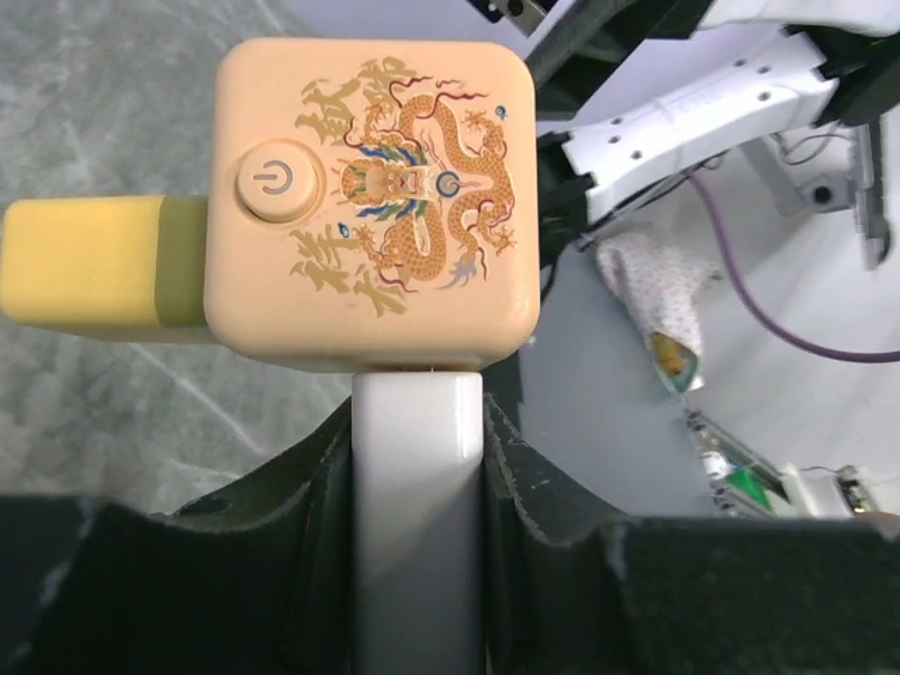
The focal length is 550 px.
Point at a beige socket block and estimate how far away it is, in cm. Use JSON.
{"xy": [373, 231], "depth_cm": 8.9}
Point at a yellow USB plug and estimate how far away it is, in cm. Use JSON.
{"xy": [104, 267], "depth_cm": 10.4}
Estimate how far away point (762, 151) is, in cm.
75.2
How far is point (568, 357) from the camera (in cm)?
62.6
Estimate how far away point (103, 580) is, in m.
0.039
